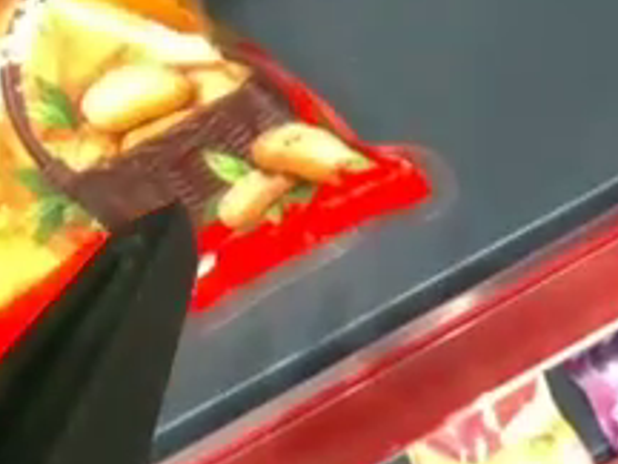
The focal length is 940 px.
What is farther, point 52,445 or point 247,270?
point 247,270

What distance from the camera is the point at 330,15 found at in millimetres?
332

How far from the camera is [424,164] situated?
0.297 m

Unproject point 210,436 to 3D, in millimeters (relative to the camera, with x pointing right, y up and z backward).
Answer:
(-27, -58, -273)

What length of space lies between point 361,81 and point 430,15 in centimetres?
3.4

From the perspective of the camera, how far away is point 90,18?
0.836 feet

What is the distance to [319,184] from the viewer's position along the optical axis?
28.4 centimetres

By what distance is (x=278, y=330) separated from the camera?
0.283m

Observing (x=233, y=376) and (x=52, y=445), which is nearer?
(x=52, y=445)

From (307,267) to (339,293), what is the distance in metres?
0.013

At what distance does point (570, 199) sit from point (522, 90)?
43 mm

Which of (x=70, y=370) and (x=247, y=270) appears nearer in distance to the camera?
(x=70, y=370)

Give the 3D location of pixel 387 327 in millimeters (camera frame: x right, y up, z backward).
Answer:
(23, -28, -275)

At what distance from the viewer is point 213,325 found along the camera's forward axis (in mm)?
289

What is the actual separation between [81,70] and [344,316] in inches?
3.78

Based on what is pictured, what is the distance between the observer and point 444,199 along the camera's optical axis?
290 millimetres

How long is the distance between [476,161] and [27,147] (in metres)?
0.126

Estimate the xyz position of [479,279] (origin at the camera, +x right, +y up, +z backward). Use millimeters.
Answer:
(50, -14, -275)

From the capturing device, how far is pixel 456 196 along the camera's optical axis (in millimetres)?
289

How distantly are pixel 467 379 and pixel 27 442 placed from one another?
209 mm

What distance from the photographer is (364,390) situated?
27.8cm
